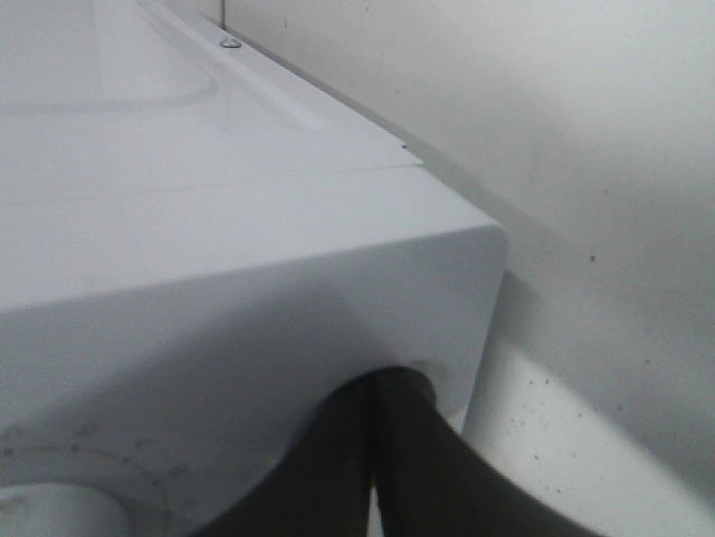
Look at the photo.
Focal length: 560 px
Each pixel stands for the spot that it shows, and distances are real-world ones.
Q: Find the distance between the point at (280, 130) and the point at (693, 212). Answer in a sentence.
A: That's roughly 9.3 centimeters.
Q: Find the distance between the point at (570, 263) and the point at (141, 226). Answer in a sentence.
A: That's roughly 8.6 centimeters.
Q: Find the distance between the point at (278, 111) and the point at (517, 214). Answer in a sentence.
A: That's roughly 7.2 centimeters.
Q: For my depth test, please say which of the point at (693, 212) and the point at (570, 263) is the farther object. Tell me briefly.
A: the point at (570, 263)
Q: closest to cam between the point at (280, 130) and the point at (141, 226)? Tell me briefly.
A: The point at (141, 226), by the look of it.
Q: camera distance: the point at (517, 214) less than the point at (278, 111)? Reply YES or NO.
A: YES
